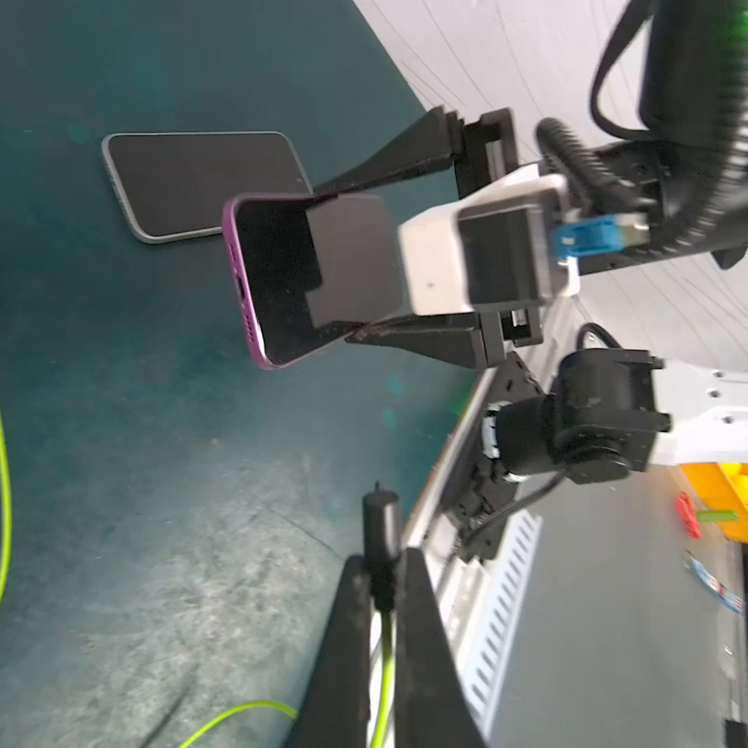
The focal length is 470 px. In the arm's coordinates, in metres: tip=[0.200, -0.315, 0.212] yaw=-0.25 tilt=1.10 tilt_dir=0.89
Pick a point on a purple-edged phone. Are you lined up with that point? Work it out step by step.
Purple-edged phone: pixel (313, 254)
Spot straight below the gripper: (114, 580)
Gap right in the image ≈ 0.041 m
Gap up in the image ≈ 0.145 m
Image right, in the arm's axes = (cos(yaw), sin(yaw)) = (cos(-0.25), sin(-0.25)) = (0.969, -0.247)
Image up, in the arm's axes = (-sin(yaw), cos(yaw)) = (0.247, 0.969)
Move = gap right * image right + gap up * image up = 0.041 * (0.969, -0.247) + 0.145 * (0.247, 0.969) = (0.076, 0.130) m
Target = tip + move = (0.200, -0.315) + (0.076, 0.130) = (0.276, -0.185) m
Length of the move = sqrt(0.076^2 + 0.130^2) = 0.151 m
Lined up (within 0.02 m)? 0.151 >= 0.02, so no
